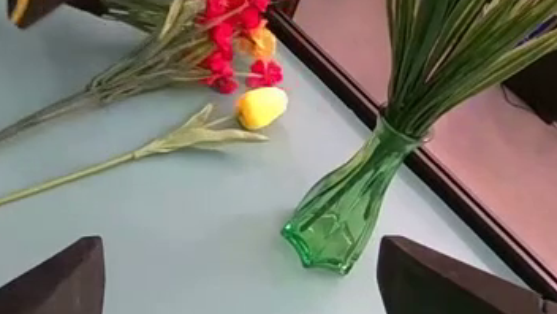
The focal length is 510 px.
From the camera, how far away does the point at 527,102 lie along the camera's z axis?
291.7 cm

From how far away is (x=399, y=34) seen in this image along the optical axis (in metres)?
0.28

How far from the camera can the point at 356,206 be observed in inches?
13.68

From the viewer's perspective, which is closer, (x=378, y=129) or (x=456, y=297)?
(x=456, y=297)

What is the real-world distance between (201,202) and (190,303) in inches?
3.44

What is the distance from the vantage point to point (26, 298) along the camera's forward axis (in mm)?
69

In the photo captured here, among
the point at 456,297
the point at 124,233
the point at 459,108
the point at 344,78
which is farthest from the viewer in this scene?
the point at 459,108

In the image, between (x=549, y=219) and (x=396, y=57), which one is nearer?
(x=396, y=57)

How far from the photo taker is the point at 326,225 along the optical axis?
36.0 centimetres

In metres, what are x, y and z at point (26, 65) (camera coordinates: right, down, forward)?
(-0.218, -0.079, 0.419)

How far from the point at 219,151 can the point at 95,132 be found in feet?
0.34

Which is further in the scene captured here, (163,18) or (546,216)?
(546,216)

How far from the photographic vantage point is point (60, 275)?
0.08m

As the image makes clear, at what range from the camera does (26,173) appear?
344mm

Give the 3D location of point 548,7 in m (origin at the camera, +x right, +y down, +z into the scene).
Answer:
(0.113, -0.063, 0.237)

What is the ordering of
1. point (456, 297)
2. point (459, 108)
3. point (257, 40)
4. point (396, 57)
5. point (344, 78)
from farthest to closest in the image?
point (459, 108), point (344, 78), point (257, 40), point (396, 57), point (456, 297)

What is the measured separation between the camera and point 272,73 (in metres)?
0.50

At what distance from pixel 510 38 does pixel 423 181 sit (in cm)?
27.7

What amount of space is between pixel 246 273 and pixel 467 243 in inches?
8.61

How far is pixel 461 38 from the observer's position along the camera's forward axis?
0.26m

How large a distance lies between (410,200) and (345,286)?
134 mm

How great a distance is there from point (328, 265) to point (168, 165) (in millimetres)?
144

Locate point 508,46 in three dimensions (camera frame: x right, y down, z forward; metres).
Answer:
(0.105, -0.051, 0.256)
